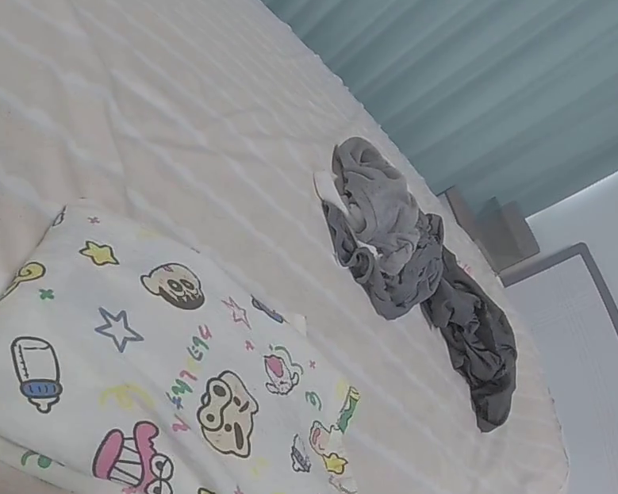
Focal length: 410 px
Q1. In the actual world, the point at x=487, y=213 is how far from the point at x=45, y=175?
(a) 4.156 m
(b) 1.258 m
(c) 2.287 m
A1. (c)

Q2. What is the distance between the camera and the point at x=238, y=384?
(a) 0.176 m
(b) 0.252 m
A2. (b)

Q3. For this image, determine the depth of the point at x=45, y=175.
(a) 0.263 m
(b) 0.156 m
A3. (a)

Q4. In the actual world, the point at x=482, y=180 is how far from the point at x=328, y=244?
(a) 9.982 m
(b) 3.086 m
(c) 5.550 m
(d) 1.716 m
A4. (d)

Q5. Is the point at x=209, y=311 further away from the camera than the point at x=487, y=213?
(a) No
(b) Yes
A5. (a)

Q6. Can you measure the point at x=209, y=311 to the point at x=238, y=384?
(a) 0.051 m
(b) 0.024 m
(c) 0.108 m
(d) 0.012 m
A6. (a)

